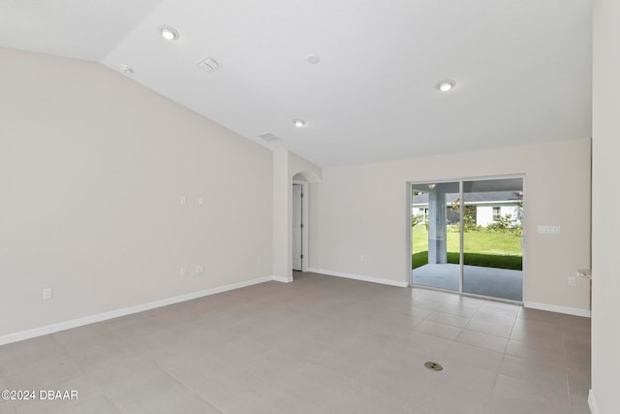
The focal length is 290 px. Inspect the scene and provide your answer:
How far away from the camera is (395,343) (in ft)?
10.6

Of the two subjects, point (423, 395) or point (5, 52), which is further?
point (5, 52)

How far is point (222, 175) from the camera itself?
5434 millimetres

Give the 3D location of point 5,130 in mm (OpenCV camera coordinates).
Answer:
(-3420, -859, 3260)

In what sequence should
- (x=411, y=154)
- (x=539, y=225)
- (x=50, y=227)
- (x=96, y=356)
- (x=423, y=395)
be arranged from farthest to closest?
(x=411, y=154), (x=539, y=225), (x=50, y=227), (x=96, y=356), (x=423, y=395)

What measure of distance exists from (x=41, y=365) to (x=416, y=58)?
15.9 ft

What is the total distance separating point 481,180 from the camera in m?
5.09

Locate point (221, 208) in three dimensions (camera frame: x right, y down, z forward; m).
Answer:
(-1.65, 0.04, 5.41)

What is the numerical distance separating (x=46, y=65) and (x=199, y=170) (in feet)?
7.46

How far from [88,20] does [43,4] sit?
0.38 meters

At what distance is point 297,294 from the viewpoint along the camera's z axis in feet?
17.3

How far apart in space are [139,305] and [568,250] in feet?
20.9

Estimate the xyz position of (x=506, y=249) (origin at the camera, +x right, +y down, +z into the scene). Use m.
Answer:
(3.29, 0.71, 4.87)

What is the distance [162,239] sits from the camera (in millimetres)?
4586

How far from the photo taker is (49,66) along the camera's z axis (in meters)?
3.58

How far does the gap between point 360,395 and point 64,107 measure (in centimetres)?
466

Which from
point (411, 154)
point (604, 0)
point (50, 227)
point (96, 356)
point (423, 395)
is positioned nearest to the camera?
point (604, 0)

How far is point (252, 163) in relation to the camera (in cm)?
598

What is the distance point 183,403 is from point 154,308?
2.64 m

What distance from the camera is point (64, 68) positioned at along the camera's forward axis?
3684 millimetres

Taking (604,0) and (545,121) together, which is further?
(545,121)

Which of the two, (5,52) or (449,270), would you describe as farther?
(449,270)

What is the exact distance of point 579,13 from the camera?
2332 mm
